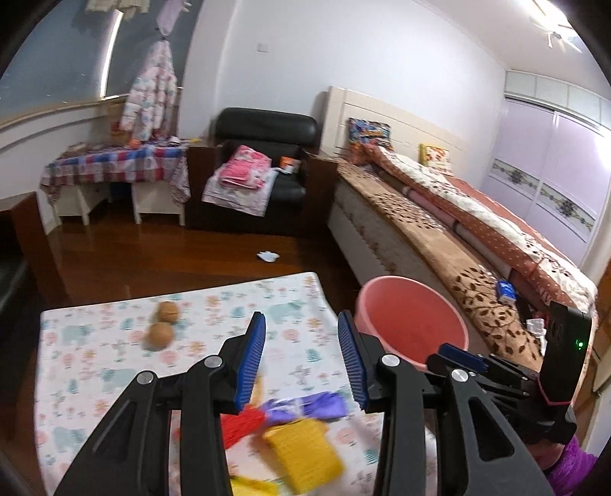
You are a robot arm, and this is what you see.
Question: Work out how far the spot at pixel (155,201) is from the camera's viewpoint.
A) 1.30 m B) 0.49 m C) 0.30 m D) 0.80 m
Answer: A

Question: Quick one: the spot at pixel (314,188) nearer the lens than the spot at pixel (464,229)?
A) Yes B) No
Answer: B

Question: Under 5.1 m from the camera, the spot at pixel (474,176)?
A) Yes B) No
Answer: A

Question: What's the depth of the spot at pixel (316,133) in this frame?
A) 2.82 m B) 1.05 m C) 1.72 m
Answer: C

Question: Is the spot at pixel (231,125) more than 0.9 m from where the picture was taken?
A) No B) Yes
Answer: B

